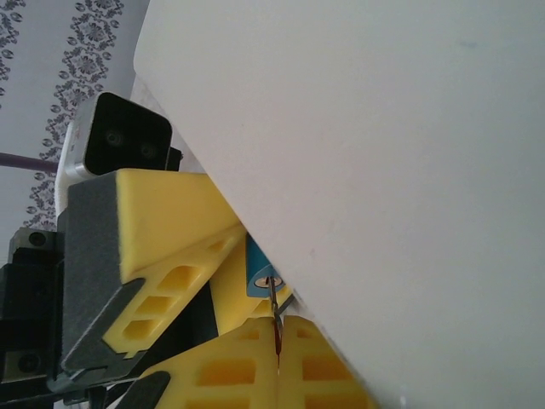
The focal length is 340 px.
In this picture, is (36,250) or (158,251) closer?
(158,251)

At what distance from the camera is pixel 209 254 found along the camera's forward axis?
0.095 metres

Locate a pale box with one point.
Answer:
[383, 170]

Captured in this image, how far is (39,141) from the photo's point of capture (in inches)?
22.21

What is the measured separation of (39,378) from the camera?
113 millimetres

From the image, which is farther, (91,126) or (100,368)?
(91,126)

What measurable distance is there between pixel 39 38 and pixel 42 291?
60.5cm

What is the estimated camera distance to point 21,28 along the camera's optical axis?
0.530 m

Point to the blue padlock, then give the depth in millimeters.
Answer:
(256, 271), 109 millimeters

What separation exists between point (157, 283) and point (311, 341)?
0.043 m

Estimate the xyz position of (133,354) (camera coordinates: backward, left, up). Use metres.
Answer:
(-0.108, 0.045, -0.048)

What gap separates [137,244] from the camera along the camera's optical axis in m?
0.084

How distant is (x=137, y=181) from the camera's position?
0.094 meters

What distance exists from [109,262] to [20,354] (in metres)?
0.058

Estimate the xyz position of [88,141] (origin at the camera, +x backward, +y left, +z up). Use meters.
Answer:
(-0.153, 0.085, 0.031)

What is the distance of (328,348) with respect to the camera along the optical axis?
71mm

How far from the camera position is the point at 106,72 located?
605mm

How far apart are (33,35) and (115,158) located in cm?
55.4

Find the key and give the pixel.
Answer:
(272, 300)

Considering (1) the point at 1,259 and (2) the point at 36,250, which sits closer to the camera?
(2) the point at 36,250
